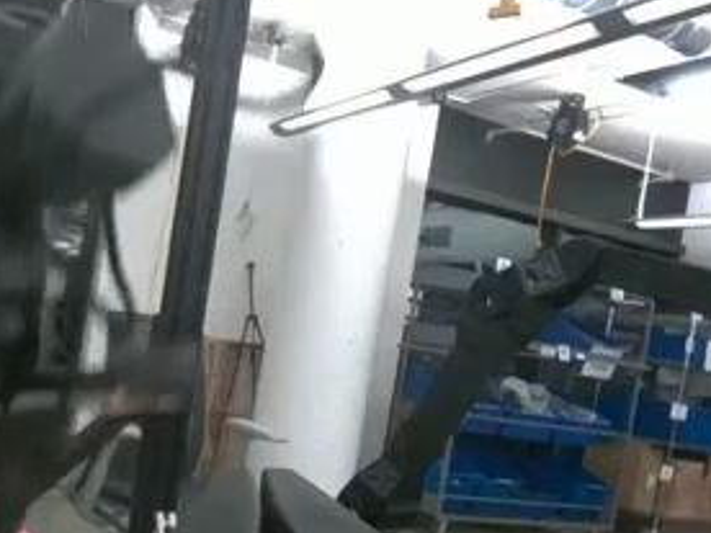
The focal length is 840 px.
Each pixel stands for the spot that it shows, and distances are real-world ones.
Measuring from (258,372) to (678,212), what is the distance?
9.040ft

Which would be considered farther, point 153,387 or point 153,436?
point 153,436

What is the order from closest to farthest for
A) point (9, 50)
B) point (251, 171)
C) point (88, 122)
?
point (88, 122) < point (9, 50) < point (251, 171)

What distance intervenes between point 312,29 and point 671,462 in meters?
3.239

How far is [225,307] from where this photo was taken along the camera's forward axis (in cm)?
442.7

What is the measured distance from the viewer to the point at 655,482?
520.2 cm

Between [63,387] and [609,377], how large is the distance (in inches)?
202.88

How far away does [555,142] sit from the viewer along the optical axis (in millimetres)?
5182

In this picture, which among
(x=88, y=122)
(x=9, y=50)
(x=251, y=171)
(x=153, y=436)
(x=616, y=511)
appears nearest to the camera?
(x=88, y=122)

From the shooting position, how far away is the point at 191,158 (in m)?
0.782

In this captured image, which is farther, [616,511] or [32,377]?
[616,511]

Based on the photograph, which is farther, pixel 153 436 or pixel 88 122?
pixel 153 436

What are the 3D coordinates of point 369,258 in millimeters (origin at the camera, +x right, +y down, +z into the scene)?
(53, -33, 4335)

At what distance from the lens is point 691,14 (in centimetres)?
280.6

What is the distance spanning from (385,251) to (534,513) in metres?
1.926

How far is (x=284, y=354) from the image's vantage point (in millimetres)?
4314

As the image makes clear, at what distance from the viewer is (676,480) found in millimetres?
5215

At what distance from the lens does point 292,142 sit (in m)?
4.467

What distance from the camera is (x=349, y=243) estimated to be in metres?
4.366

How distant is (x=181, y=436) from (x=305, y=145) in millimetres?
3763

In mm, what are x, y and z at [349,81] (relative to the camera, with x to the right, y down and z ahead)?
(-53, -883, 4181)

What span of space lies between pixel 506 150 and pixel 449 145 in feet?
1.180

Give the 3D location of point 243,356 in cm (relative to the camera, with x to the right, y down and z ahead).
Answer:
(-60.3, 48.0, 441.5)
